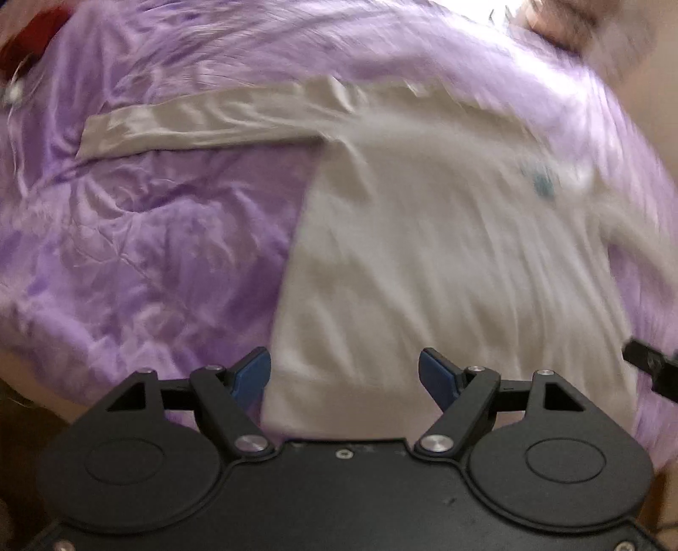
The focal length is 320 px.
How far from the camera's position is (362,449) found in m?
0.061

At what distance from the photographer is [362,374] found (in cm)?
25.9

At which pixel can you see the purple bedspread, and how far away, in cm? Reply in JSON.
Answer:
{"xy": [140, 254], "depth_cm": 26.5}

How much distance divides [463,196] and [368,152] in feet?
0.449

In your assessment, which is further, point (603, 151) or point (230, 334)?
point (603, 151)

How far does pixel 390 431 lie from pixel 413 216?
0.230 meters

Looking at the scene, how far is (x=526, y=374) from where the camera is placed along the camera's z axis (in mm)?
281

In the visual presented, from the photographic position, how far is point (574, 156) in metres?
0.523

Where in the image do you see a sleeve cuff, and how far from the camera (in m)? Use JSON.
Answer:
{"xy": [95, 138], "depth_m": 0.333}

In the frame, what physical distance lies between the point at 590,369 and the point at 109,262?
1.761 feet

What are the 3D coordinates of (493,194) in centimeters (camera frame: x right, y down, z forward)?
(19.7, -11.7, 39.5)

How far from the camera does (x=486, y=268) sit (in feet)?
1.090

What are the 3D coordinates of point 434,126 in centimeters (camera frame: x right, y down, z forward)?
(13.3, -24.0, 44.6)

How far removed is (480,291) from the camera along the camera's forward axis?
12.39 inches

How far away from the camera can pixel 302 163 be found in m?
0.370

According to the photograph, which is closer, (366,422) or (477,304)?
(366,422)

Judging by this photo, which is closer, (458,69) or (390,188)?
(390,188)

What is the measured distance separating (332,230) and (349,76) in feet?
1.182

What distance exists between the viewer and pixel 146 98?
1.299 feet
